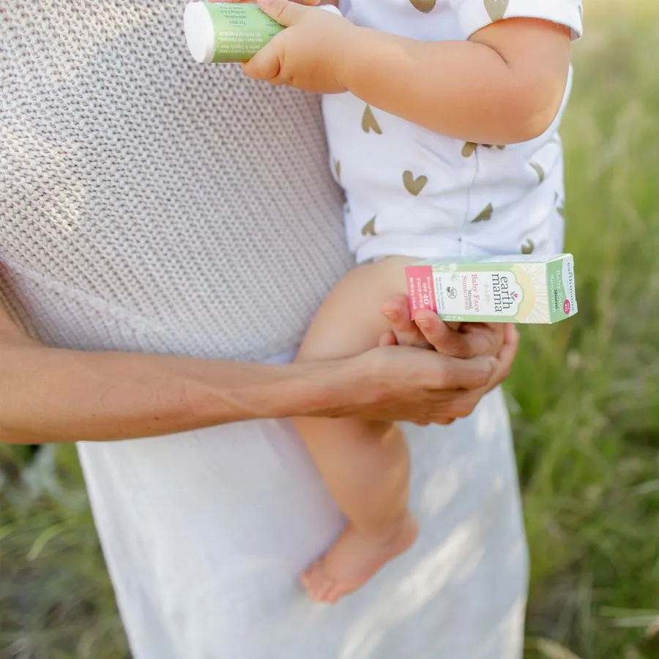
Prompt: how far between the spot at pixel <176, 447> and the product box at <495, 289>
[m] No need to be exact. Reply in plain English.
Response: Estimated: 0.28 m.

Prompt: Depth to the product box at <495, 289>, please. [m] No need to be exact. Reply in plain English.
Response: Estimated at 0.66 m.

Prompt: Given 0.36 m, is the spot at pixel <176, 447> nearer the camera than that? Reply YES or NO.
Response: NO.

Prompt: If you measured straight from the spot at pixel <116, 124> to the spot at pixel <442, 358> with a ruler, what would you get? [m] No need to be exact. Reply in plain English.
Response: Looks like 0.25 m.

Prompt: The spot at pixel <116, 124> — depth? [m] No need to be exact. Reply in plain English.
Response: I'd say 0.70 m.

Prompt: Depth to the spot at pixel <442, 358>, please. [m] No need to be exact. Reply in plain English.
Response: Depth: 0.74 m.

